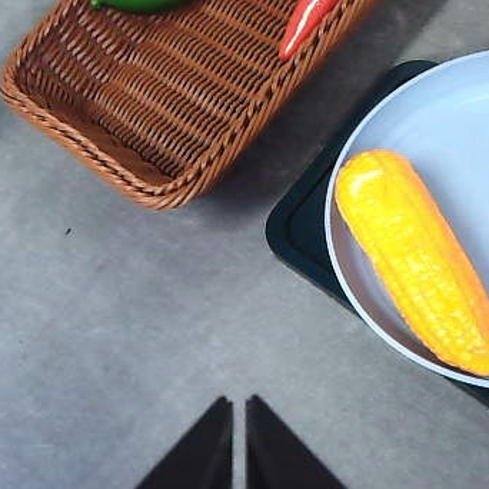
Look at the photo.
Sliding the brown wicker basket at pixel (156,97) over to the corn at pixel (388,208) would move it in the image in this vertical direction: down.
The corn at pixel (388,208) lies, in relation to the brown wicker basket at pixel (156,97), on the right side of it in the image.
